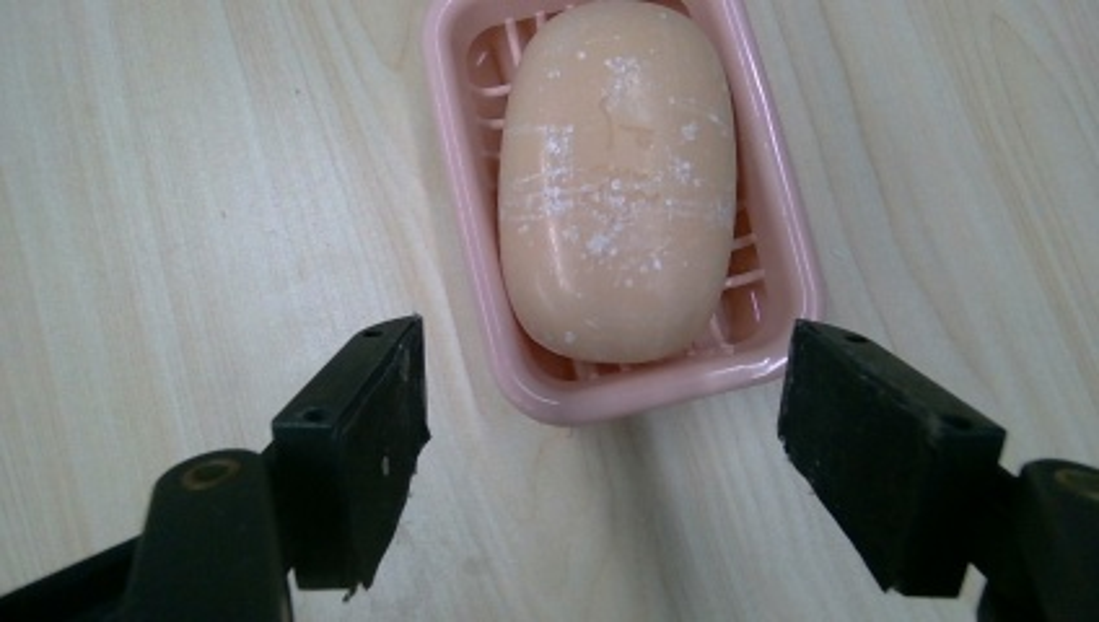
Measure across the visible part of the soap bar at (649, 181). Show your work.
Actual size ≈ 5.6 cm
Endpoints: (501, 181), (734, 181)
Size in the image = 734 - 501 = 233 px
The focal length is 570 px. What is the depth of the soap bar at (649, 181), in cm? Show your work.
Depth = focal length × actual size / size in the image = 570 × 5.6 / 233 = 13.7 cm
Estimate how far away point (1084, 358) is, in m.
0.17
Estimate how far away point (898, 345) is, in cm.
16.9
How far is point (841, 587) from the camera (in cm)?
16.2
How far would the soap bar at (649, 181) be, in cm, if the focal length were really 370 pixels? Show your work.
Depth = focal length × actual size / size in the image = 370 × 5.6 / 233 = 8.9 cm
